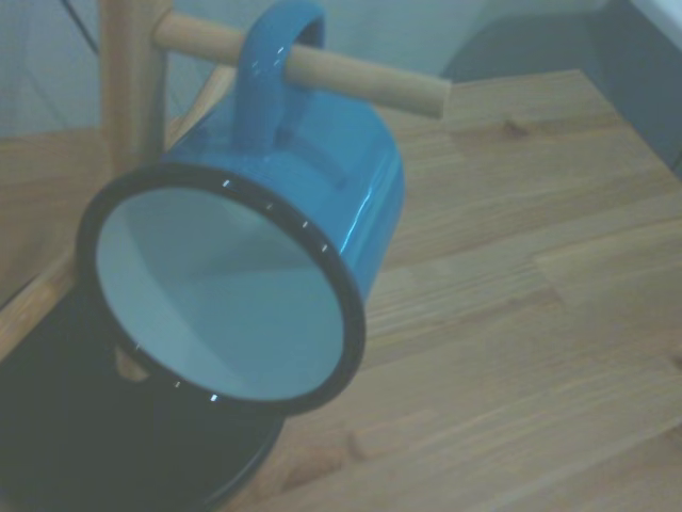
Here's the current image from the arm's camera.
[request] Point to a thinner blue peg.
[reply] not in the image
[request] Say the depth of the peg located at (362, 78). In mm, please. Number only.
[reply] 164
[request] Depth estimate for the tilted mug located at (320, 181), please. In mm, please. Number only.
[reply] 183
